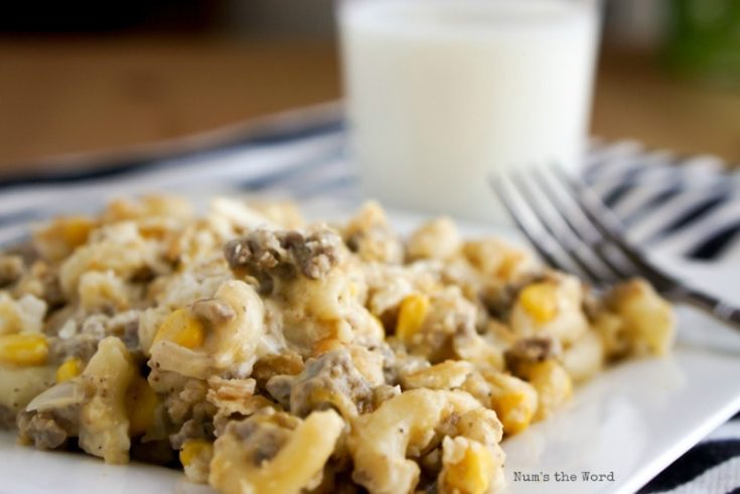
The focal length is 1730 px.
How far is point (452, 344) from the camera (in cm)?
32.6
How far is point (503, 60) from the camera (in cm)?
49.4
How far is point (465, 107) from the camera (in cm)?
49.9
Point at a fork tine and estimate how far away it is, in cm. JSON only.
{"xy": [613, 229], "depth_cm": 40.2}
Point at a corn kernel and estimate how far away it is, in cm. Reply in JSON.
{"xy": [140, 405], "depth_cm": 30.5}
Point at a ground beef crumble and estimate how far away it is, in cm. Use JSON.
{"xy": [284, 255], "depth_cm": 30.3}
